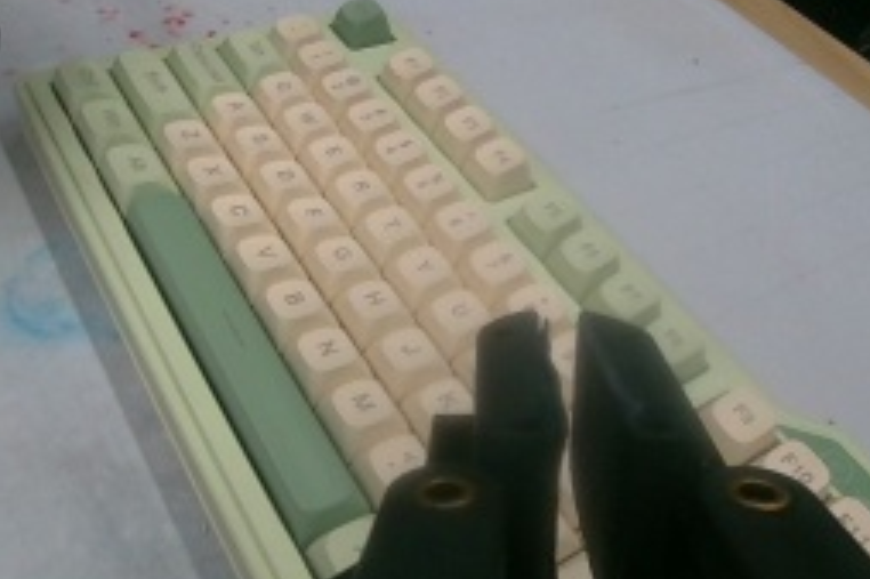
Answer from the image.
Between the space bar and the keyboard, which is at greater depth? The keyboard
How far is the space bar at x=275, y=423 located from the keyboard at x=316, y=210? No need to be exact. About 0.07 metres
